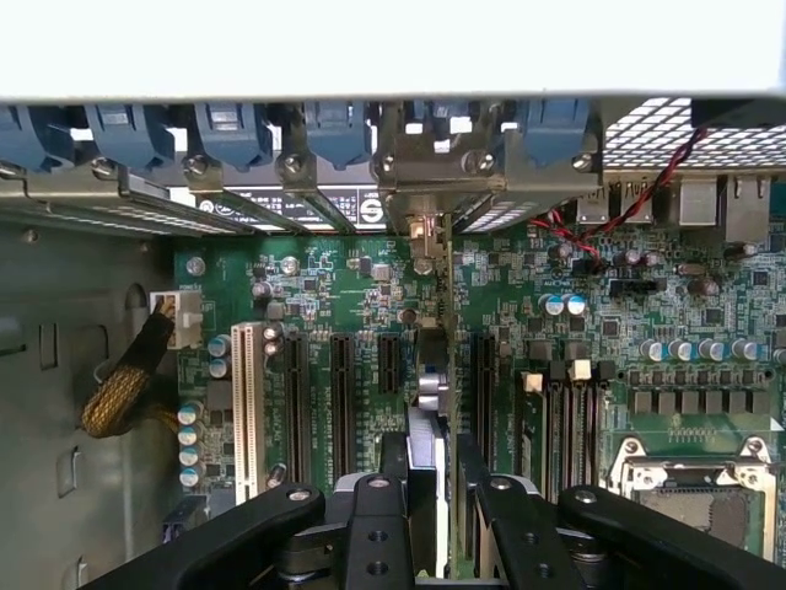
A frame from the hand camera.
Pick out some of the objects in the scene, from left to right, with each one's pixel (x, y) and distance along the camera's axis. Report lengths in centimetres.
blue plastic clip: [37, 139]; 9.0 cm
blue plastic clip: [132, 137]; 9.0 cm
cylindrical capacitor: [189, 412]; 21.0 cm
cylindrical capacitor: [219, 346]; 20.9 cm
cylindrical capacitor: [220, 368]; 20.9 cm
blue plastic clip: [237, 135]; 8.9 cm
white PCI slot: [247, 341]; 20.2 cm
cylindrical capacitor: [276, 476]; 21.2 cm
black expansion slot: [297, 390]; 21.2 cm
blue plastic clip: [339, 133]; 9.0 cm
black expansion slot: [342, 344]; 21.1 cm
black expansion slot: [388, 343]; 21.0 cm
black expansion slot: [482, 346]; 20.9 cm
cylindrical capacitor: [550, 304]; 20.5 cm
blue plastic clip: [553, 129]; 8.9 cm
cylindrical capacitor: [574, 304]; 20.5 cm
cylindrical capacitor: [651, 349]; 20.7 cm
cylindrical capacitor: [679, 349]; 20.6 cm
cylindrical capacitor: [709, 349]; 20.6 cm
cylindrical capacitor: [743, 349]; 20.5 cm

